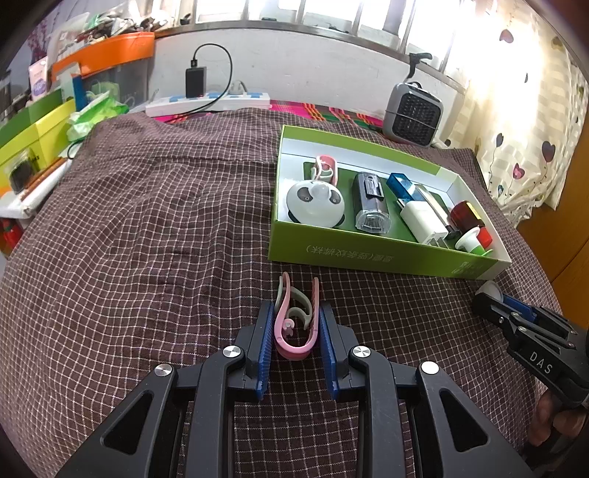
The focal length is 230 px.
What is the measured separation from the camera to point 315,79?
0.458 m

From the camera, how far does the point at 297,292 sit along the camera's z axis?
0.413ft

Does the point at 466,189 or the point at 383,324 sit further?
the point at 466,189

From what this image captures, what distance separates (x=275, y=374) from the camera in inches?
4.05

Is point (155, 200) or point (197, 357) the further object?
point (155, 200)

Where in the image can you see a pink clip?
(296, 323)

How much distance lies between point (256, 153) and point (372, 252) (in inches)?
6.78

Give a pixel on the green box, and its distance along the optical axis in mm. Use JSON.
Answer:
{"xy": [368, 254], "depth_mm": 137}

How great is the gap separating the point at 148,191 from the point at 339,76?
1.787 ft

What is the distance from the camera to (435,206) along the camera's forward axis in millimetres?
211

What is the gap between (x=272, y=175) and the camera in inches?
8.49

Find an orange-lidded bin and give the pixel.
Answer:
(106,54)

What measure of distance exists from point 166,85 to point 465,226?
0.731 metres

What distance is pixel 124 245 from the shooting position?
13.5 cm

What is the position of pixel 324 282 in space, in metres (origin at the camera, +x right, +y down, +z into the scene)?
(0.020, 0.021, 0.143)

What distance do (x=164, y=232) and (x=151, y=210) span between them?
23 millimetres

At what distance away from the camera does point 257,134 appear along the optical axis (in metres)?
0.257

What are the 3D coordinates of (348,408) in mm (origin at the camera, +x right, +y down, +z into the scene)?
(28, 82, 95)

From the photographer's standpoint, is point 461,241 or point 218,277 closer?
point 218,277

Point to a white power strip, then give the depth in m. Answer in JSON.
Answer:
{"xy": [236, 102], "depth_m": 0.356}

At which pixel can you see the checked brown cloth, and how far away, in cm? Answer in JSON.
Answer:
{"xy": [148, 238], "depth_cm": 14.1}

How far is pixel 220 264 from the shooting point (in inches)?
5.45
